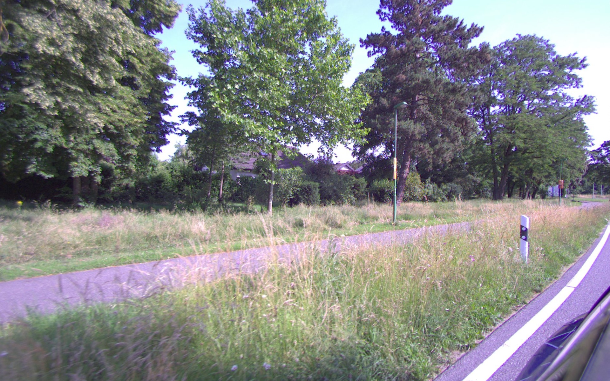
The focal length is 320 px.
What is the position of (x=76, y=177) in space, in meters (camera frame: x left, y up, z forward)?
(11.08, 0.48, 15.59)

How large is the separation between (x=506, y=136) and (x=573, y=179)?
23.2 m

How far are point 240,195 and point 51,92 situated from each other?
2020cm

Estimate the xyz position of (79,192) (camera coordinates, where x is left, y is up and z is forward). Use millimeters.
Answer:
(11049, -293, 15720)

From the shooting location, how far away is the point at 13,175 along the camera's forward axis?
740 inches

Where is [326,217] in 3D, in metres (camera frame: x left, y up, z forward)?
(-1.06, -1.25, 13.27)

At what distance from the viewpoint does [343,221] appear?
12.4 meters

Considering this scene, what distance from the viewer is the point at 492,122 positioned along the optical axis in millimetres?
37286

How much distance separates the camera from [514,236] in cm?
643

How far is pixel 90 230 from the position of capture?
9415 mm

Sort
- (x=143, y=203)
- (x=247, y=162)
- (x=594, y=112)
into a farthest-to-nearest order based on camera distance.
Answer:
(x=594, y=112) > (x=247, y=162) > (x=143, y=203)

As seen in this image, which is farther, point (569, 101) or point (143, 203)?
point (569, 101)

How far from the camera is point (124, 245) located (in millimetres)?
7668

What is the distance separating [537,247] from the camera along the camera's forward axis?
6.30 m

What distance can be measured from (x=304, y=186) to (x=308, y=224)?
25.4 feet

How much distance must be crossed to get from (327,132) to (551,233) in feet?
30.6

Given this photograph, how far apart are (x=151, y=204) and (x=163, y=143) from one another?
4.03 m

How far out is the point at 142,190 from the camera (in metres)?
23.6

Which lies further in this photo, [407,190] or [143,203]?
[407,190]

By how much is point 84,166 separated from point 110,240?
36.2ft

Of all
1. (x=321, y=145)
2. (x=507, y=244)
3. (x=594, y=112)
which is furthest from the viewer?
(x=594, y=112)

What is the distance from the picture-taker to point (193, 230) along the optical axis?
912 centimetres

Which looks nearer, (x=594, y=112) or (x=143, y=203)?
(x=143, y=203)
